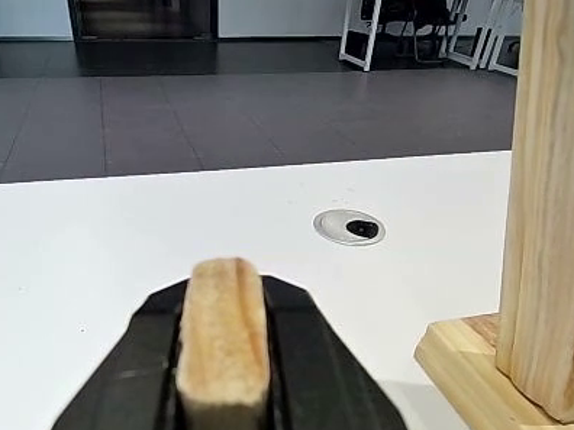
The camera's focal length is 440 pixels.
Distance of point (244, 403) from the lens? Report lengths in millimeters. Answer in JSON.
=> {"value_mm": 58}
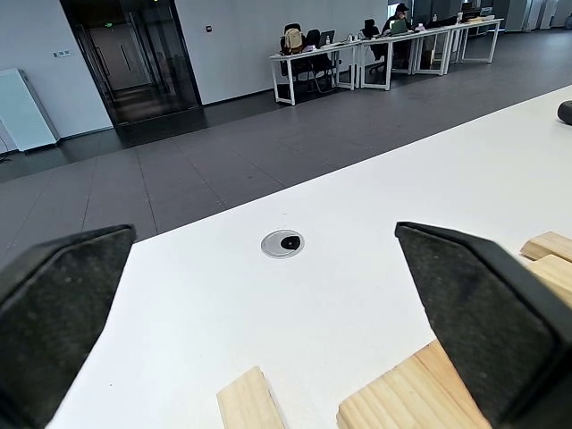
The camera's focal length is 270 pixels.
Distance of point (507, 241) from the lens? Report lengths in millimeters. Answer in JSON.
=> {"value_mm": 319}
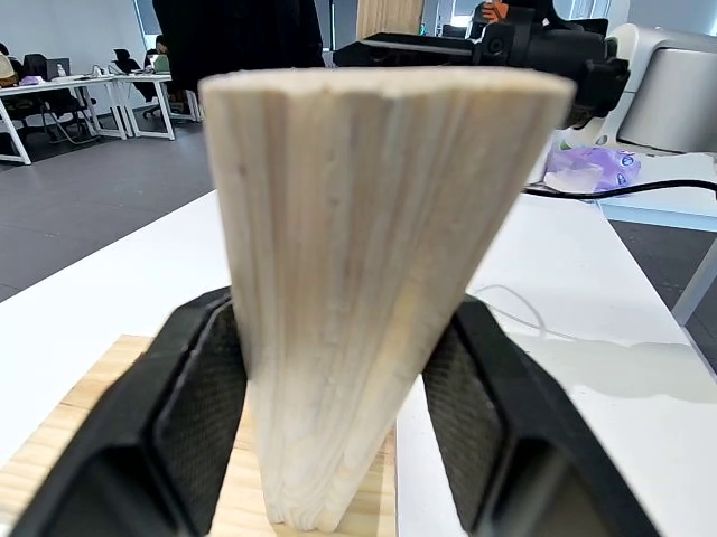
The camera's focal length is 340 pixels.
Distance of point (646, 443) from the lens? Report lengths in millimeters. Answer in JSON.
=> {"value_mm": 230}
